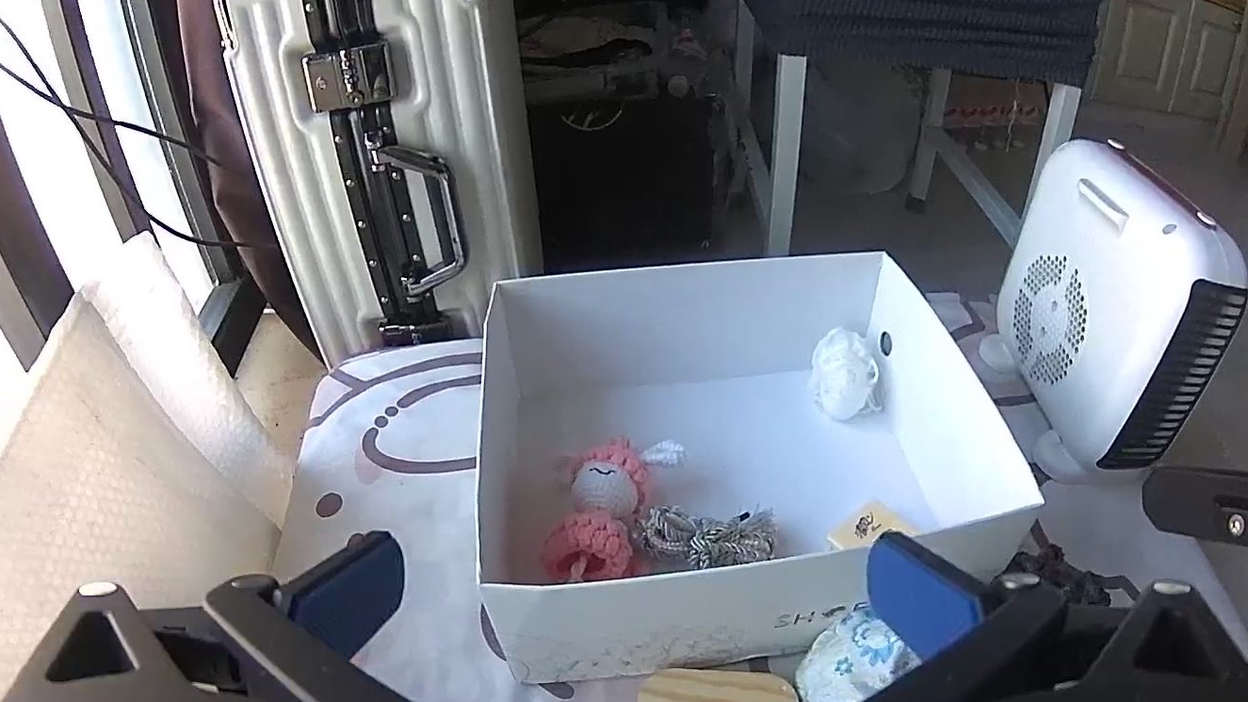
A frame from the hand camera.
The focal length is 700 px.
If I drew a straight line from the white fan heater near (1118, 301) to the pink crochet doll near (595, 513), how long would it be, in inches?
15.9 inches
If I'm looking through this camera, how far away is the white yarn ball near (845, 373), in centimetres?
52.5 centimetres
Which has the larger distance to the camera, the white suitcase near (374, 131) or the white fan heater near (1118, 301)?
the white suitcase
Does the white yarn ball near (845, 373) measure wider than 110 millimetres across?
no
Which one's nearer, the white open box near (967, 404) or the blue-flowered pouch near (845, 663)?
the blue-flowered pouch
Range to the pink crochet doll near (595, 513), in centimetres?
44.4 centimetres
